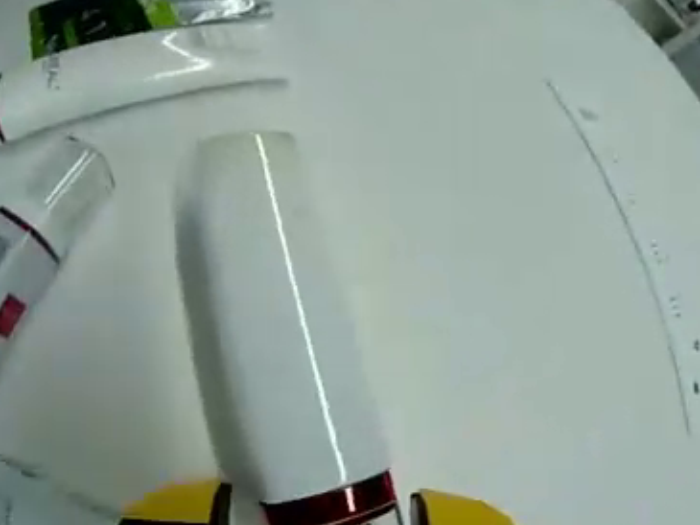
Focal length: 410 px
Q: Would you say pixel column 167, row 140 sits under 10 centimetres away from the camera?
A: Nope.
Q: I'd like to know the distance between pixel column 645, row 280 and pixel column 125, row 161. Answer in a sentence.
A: The straight-line distance between pixel column 645, row 280 and pixel column 125, row 161 is 31.3 centimetres.
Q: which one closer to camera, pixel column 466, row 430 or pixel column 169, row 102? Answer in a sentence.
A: Of pixel column 466, row 430 and pixel column 169, row 102, nearest the camera position is pixel column 466, row 430.
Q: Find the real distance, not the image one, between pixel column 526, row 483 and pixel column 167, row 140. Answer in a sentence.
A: The segment joining pixel column 526, row 483 and pixel column 167, row 140 has a length of 22.3 centimetres.
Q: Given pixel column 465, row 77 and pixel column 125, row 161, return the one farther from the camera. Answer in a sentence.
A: Of pixel column 465, row 77 and pixel column 125, row 161, the one sitting further away is pixel column 465, row 77.
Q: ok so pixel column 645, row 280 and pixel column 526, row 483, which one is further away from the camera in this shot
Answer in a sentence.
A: In terms of distance to the camera, between pixel column 645, row 280 and pixel column 526, row 483 the larger belongs to pixel column 645, row 280.
